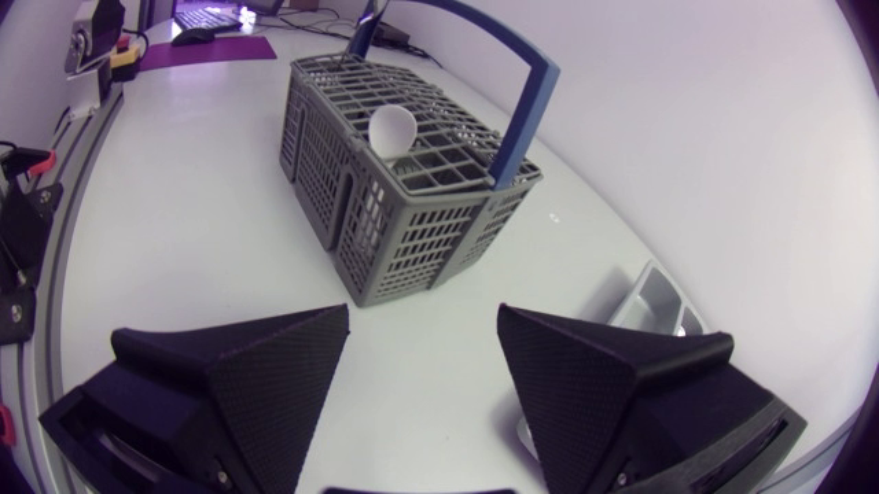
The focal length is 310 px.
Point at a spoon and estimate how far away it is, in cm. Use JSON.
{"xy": [392, 131], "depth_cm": 16.9}
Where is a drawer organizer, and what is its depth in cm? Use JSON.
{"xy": [647, 294], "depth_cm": 38.4}
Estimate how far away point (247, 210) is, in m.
0.259
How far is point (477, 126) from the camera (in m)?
0.273
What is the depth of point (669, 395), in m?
0.038
